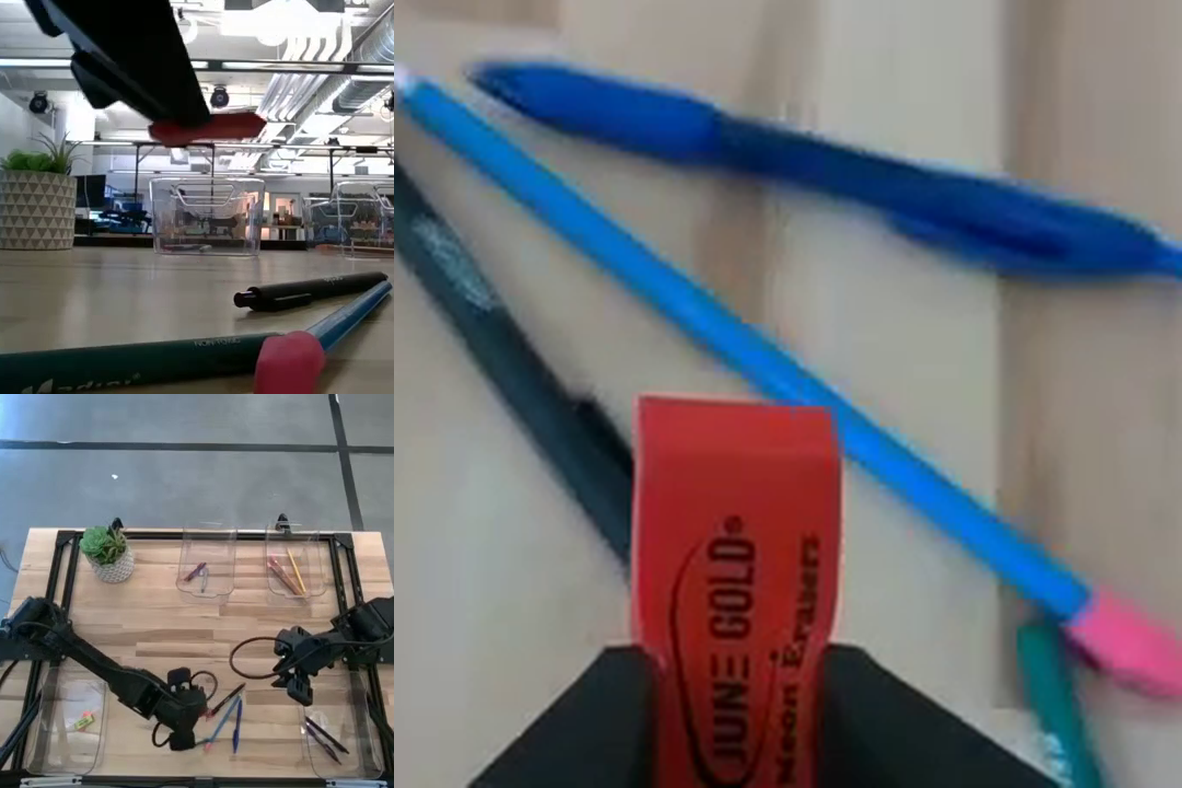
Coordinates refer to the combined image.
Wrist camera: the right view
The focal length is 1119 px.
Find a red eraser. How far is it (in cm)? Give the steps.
Pixel: (732, 659)
Edges: (650, 659), (822, 659)
Size in pixels = 822 - 650 = 172 px
Actual size ≈ 1.5 cm
Depth = focal length · actual size / size in pixels = 1119 · 1.5 / 172 = 9.8 cm
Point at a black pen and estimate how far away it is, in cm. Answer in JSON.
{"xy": [446, 262], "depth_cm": 19.6}
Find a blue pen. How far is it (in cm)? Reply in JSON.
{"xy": [840, 177], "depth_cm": 20.6}
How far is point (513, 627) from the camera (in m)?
0.187
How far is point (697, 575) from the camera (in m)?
0.097
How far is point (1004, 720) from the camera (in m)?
0.189
